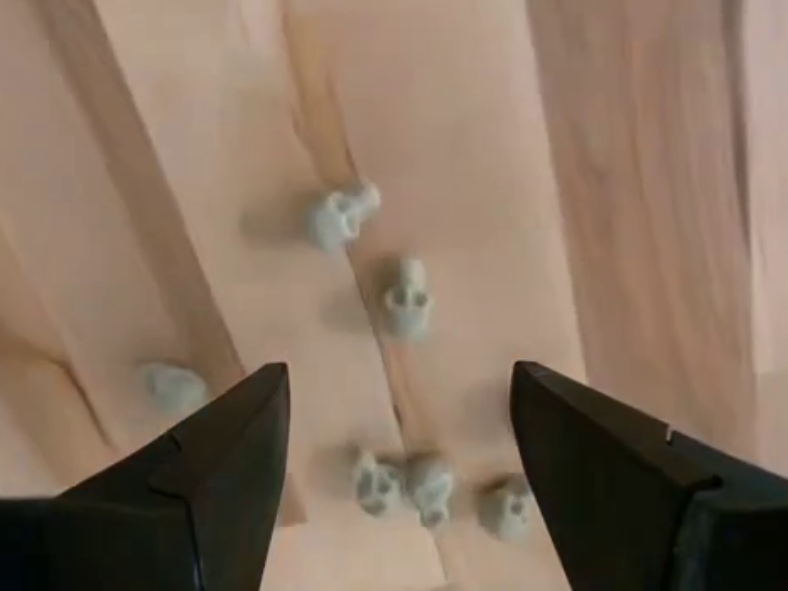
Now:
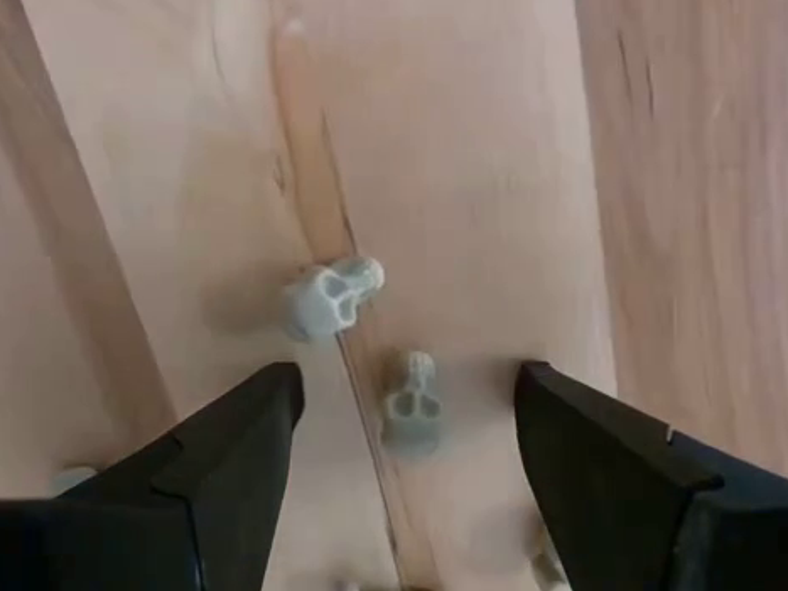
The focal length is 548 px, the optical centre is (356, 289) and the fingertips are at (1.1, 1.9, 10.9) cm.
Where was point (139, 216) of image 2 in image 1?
[188, 158]
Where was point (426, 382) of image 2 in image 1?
[418, 281]
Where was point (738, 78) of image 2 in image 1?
[655, 23]
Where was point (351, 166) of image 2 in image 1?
[353, 109]
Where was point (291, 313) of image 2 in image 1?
[309, 229]
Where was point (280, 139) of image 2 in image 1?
[293, 88]
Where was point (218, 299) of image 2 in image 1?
[252, 221]
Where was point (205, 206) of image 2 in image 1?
[238, 147]
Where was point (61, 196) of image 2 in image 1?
[128, 146]
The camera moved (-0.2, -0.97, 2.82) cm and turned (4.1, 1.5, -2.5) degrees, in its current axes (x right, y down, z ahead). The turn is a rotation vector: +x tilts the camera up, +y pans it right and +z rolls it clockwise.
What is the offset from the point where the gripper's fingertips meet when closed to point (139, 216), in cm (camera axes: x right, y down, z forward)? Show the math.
In image 1: (188, 158)
Lens distortion: small
With the camera's turn undone = (188, 158) rotated by (-4.1, -1.5, 2.5) degrees = (180, 191)
Shift in x = 180 - 139 = 41 px
Pixels from centre = 180 - 356 = -176 px
Depth = (focal length × move right - pixels from centre × move ahead) / shift = (548 × (-0.2) - (-176) × 2.82) / 41 = (-109.6 - (-496.32)) / 41 = 386.72 / 41 = 9.4 cm
Right of the camera = (x - centre x) × depth / focal length = (139 - 356) × 9.4 / 548 = -3.7 cm
Down from the camera = (y - centre y) × depth / focal length = (216 - 289) × 9.4 / 548 = -1.3 cm
Offset = (right, down, depth) - fingertips = (-3.7, -1.3, 9.4) - (1.1, 1.9, 10.9) = (-4.8, -3.2, -1.5) cm
Would the fingertips close on that exact spot? no
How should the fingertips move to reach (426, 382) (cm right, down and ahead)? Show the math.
In image 1: (418, 281)
Lens distortion: small
With the camera's turn undone = (418, 281) rotated by (-4.1, -1.5, 2.5) degrees = (403, 323)
Shift in y = 323 - 382 = -59 px
Pixels from centre = 323 - 289 = 34 px
Depth = (focal length × move down - pixels from centre × move ahead) / shift = (548 × (-0.97) - 34 × 2.82) / (-59) = (-531.56 - 95.88) / (-59) = -627.44 / (-59) = 10.6 cm
Right of the camera = (x - centre x) × depth / focal length = (426 - 356) × 10.6 / 548 = 1.4 cm
Down from the camera = (y - centre y) × depth / focal length = (382 - 289) × 10.6 / 548 = 1.8 cm
Offset = (right, down, depth) - fingertips = (1.4, 1.8, 10.6) - (1.1, 1.9, 10.9) = (0.3, -0.1, -0.3) cm
Would the fingertips close on that exact spot? yes
